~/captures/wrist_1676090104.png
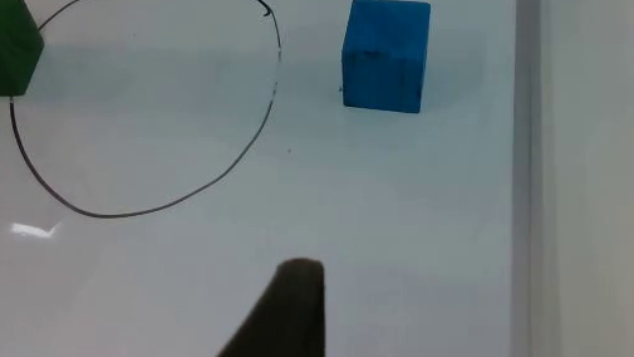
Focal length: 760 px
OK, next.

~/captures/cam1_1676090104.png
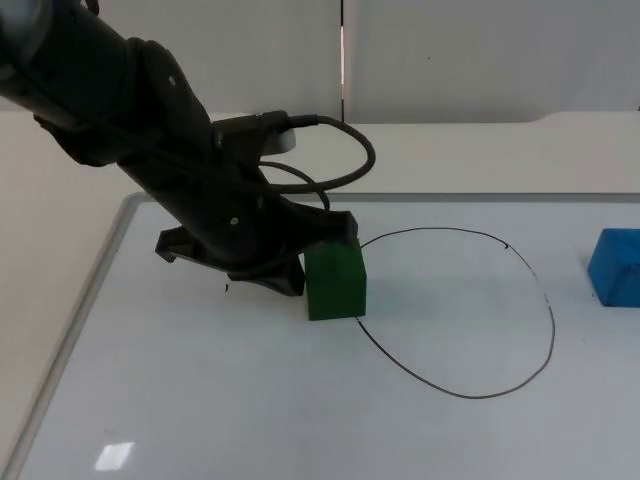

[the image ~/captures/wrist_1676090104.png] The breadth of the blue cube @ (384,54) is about 4.9 cm.
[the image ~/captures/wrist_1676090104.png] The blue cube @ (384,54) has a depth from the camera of 44.1 cm.
